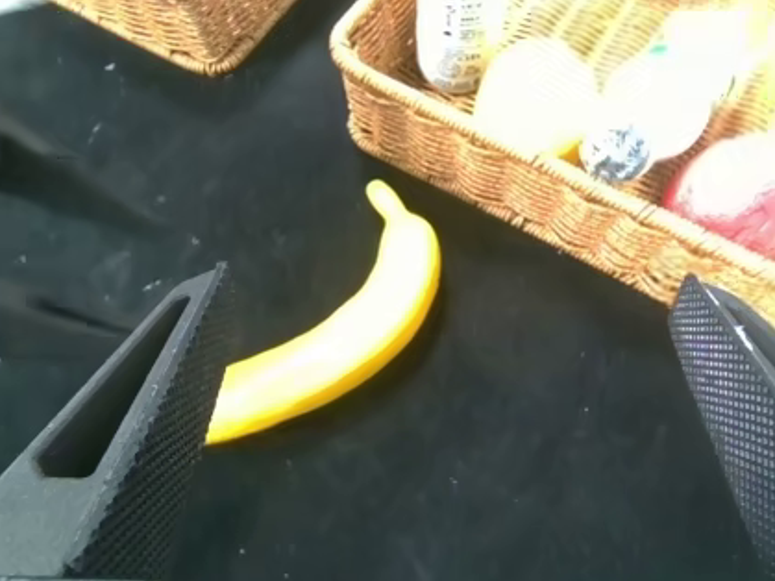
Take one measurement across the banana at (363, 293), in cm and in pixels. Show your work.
Actual size ≈ 13.9 cm
Endpoints: (258, 431), (422, 219)
Apparent size = √((422 - 258)² + (431 - 219)²) = 268 px
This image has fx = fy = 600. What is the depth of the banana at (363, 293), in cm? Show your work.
Distance from the camera = focal length · actual size / apparent size = 600 · 13.9 / 268 = 31.1 cm
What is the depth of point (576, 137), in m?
0.288
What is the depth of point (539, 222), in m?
0.332
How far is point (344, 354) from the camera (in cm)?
29.1
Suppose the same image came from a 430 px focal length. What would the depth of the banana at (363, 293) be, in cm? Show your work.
Distance from the camera = focal length · actual size / apparent size = 430 · 13.9 / 268 = 22.3 cm
